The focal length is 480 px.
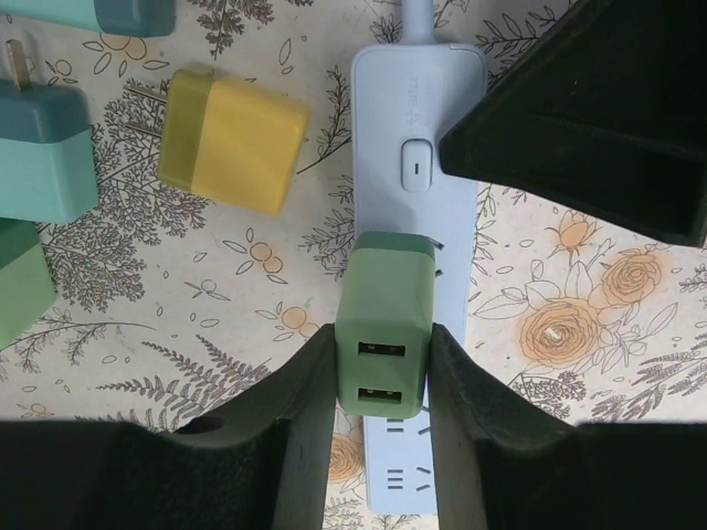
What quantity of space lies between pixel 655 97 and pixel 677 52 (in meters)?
0.01

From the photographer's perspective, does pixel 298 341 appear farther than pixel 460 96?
Yes

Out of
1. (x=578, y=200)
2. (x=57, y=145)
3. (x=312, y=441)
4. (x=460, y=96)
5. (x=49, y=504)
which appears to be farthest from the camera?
(x=57, y=145)

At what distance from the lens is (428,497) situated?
244mm

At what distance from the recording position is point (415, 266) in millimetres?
140

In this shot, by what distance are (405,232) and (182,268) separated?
10.8 cm

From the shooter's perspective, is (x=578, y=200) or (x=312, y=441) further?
(x=578, y=200)

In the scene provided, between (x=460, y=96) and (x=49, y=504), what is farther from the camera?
(x=460, y=96)

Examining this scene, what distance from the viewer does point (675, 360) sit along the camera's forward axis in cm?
22.7

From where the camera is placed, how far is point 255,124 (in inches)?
6.34

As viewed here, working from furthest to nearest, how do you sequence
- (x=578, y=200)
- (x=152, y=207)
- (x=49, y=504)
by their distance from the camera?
1. (x=152, y=207)
2. (x=578, y=200)
3. (x=49, y=504)

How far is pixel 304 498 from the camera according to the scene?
7.8 cm

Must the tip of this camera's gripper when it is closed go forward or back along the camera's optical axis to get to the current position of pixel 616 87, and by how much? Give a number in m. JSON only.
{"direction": "back", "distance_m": 0.039}

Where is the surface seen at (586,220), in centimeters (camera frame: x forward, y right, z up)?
(19.6, 10.0, 1.9)

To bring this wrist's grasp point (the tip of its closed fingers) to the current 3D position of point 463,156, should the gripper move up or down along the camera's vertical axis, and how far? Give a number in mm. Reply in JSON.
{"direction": "up", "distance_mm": 54}

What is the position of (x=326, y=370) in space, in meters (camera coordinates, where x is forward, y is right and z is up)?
(0.101, -0.006, -0.022)

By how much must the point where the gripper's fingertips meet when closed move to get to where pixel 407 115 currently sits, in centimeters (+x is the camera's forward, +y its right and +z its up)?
(0.5, 0.8, 6.9)

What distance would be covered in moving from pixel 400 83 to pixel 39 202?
13.7cm

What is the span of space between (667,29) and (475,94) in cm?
6.0

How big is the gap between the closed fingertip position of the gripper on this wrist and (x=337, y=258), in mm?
70

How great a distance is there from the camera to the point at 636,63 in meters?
0.10

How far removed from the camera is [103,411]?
26.7 cm

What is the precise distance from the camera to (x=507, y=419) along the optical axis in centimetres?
7.3

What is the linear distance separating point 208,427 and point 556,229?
171 millimetres

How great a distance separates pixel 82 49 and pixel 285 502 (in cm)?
18.3

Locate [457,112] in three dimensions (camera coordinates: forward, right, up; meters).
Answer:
(0.152, 0.034, 0.050)

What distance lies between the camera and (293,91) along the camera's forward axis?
181 millimetres
